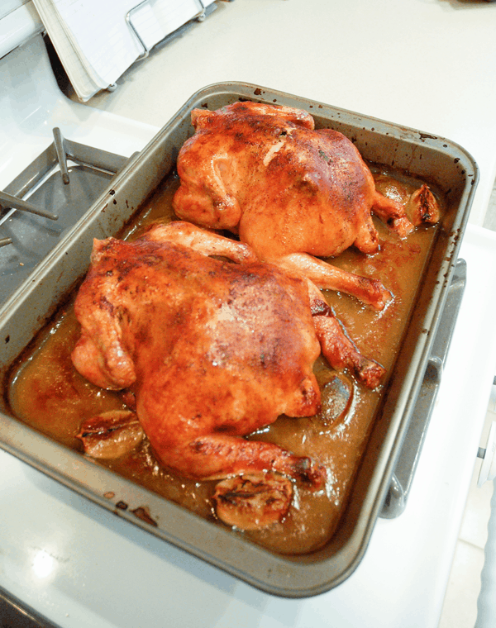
camera range to the paprika-seasoned chicken near 284,191 = 51.5 cm
camera range to the roasted chicken near 198,351 = 42.8 cm
camera range to the spot at 403,145 = 57.2 cm
camera range to the roasted onion wedge near 253,500 = 41.7 cm
